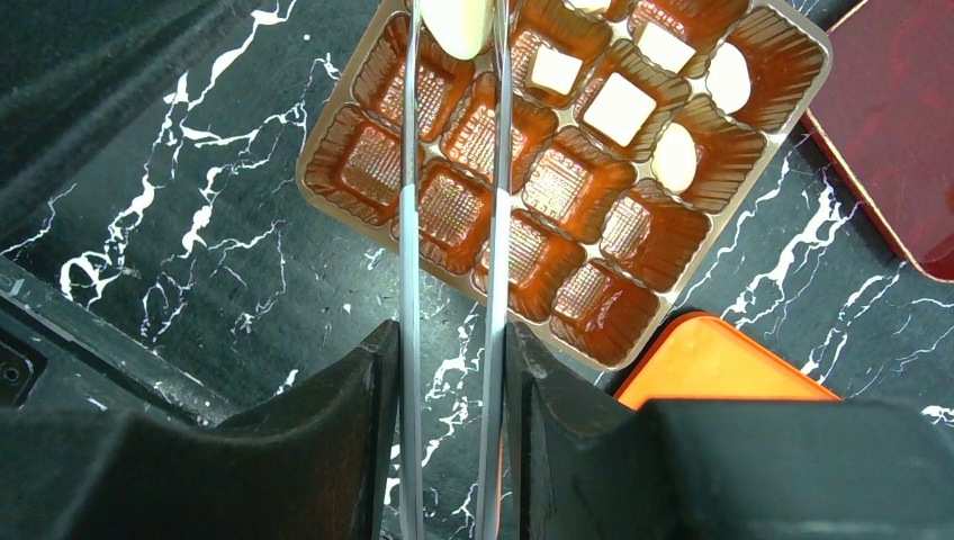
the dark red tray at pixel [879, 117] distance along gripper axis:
0.16 m
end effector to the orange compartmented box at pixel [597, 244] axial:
0.07 m
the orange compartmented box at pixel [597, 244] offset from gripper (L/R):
right 0.06 m
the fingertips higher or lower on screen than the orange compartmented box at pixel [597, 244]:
lower
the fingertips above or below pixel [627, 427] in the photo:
above
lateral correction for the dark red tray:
right 0.24 m
